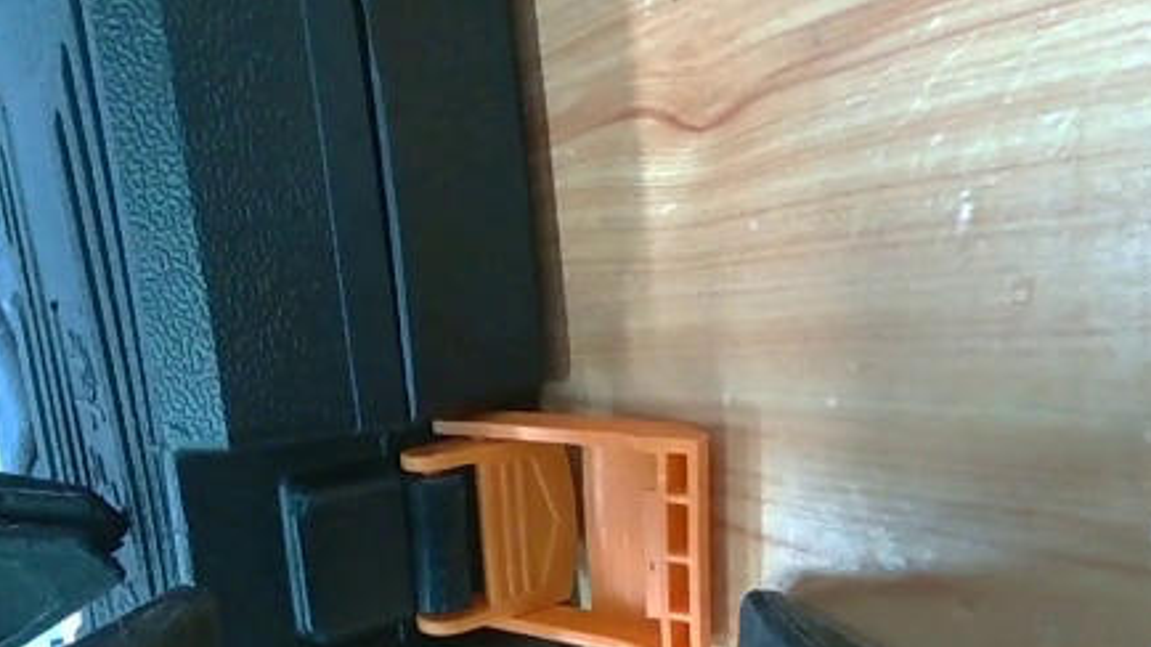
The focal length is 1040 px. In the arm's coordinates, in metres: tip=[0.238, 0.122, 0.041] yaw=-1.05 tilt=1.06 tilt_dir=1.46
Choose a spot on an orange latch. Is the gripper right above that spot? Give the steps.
Orange latch: pixel (643, 605)
Going straight down, the gripper lands at: (626, 569)
Error right in the image ~ 0.003 m
Error up in the image ~ -0.005 m
Image right, in the arm's axes = (cos(yaw), sin(yaw)) = (cos(-1.05), sin(-1.05)) = (0.498, -0.867)
Image up, in the arm's axes = (-sin(yaw), cos(yaw)) = (0.867, 0.498)
Move = error right * image right + error up * image up = 0.003 * (0.498, -0.867) + (-0.005) * (0.867, 0.498) = (-0.003, -0.005) m
New position = tip + move = (0.238, 0.122) + (-0.003, -0.005) = (0.235, 0.117) m
Distance to move = sqrt((-0.003)**2 + (-0.005)**2) = 0.006 m
Lined up (within 0.02 m)? 0.006 < 0.02, so yes
